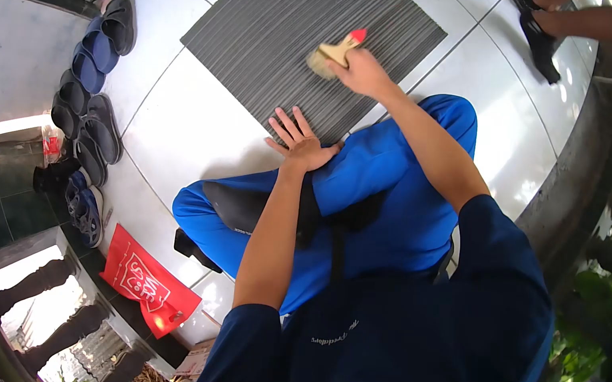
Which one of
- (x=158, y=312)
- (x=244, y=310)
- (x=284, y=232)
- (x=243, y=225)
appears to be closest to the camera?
(x=244, y=310)

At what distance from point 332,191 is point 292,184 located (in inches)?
3.31

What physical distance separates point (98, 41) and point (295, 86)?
773 millimetres

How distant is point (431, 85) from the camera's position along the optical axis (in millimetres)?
481

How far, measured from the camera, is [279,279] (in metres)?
0.325

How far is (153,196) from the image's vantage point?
61.6 centimetres

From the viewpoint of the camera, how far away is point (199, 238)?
0.495 m

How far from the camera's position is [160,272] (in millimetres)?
686

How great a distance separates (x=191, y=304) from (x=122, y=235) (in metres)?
0.348

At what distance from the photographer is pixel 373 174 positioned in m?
0.424

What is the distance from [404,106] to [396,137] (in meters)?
0.061

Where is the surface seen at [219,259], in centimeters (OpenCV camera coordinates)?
(-19.2, 15.5, 50.9)

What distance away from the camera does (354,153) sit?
1.501 ft

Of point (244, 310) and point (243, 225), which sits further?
point (243, 225)

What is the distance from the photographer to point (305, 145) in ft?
1.596

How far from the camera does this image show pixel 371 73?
38.9 cm

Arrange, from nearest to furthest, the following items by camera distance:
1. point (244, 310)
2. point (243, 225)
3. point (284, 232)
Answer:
1. point (244, 310)
2. point (284, 232)
3. point (243, 225)

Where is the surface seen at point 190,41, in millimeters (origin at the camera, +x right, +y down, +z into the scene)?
(-307, -394, 507)

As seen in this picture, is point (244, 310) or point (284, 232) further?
point (284, 232)

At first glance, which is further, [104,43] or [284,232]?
[104,43]

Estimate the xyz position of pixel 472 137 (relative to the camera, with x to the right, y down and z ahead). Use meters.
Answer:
(0.322, -0.094, 0.384)

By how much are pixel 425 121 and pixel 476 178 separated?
12.7 cm

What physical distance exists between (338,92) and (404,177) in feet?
0.773
